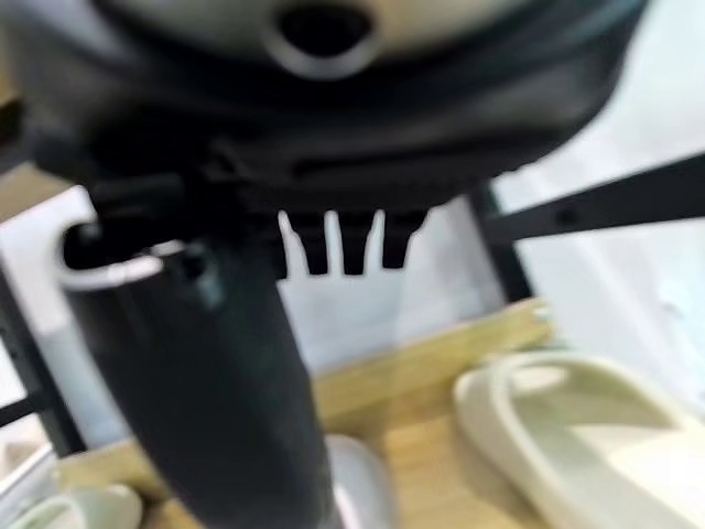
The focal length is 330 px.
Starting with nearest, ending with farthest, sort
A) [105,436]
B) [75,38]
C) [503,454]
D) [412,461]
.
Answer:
[75,38], [503,454], [412,461], [105,436]

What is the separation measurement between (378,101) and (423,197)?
0.94 inches

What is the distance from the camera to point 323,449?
83 millimetres

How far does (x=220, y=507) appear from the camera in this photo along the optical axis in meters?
0.072

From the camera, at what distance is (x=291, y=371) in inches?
2.84

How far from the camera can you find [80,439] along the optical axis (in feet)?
1.273

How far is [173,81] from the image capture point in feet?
0.134

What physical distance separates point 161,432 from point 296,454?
1.11 inches

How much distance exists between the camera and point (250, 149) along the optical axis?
0.162 ft

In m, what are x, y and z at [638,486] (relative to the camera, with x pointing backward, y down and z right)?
(-0.142, 0.092, 0.125)

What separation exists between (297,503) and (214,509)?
0.019 meters

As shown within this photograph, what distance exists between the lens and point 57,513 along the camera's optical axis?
0.842ft

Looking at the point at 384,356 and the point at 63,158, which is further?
the point at 384,356

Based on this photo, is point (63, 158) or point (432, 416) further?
point (432, 416)

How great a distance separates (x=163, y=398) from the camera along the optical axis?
57mm

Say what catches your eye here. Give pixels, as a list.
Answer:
- cream slipper [572,441]

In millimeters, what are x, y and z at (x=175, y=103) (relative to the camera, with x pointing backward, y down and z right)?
(-43, -22, -23)

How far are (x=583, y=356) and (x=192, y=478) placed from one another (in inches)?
7.85
